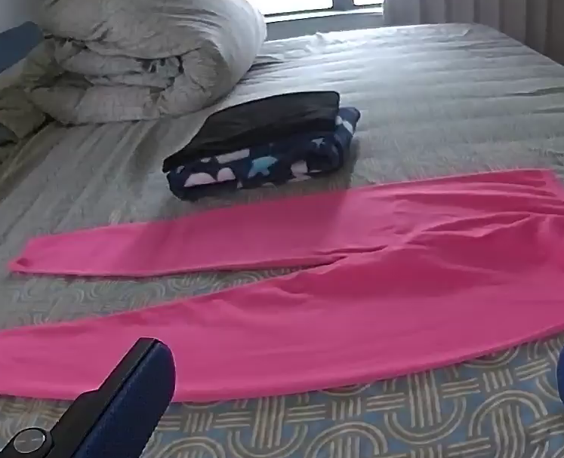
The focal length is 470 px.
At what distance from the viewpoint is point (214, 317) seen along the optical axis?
0.488m

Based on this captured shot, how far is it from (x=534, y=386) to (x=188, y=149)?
586mm

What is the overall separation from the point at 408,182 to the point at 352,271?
22.8 centimetres

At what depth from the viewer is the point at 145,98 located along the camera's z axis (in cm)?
113.6

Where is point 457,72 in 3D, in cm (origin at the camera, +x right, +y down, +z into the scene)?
(44.6, -40.8, 109.7)

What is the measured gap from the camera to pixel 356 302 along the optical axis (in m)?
0.463

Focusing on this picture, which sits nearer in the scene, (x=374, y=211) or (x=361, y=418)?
(x=361, y=418)

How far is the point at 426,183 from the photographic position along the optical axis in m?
0.640

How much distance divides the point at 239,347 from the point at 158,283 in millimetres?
180

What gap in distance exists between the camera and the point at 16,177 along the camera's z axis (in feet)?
3.235

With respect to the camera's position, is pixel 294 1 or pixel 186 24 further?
pixel 294 1

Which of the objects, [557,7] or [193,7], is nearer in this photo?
[193,7]

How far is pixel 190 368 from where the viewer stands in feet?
1.393

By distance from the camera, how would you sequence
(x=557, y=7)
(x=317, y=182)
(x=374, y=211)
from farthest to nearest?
(x=557, y=7) > (x=317, y=182) > (x=374, y=211)

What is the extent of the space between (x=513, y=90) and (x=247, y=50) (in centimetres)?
71.5

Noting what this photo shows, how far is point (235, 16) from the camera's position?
1.209 metres

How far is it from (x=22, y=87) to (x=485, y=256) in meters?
1.364

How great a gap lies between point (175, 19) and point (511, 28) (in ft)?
6.379

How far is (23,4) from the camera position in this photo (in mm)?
1843

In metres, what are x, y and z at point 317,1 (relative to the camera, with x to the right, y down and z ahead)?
(0.161, -1.275, 2.397)

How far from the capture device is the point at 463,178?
2.064ft

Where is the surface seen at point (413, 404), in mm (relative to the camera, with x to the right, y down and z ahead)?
(100, 141, 342)

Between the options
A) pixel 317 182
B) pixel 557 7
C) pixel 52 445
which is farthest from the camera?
pixel 557 7
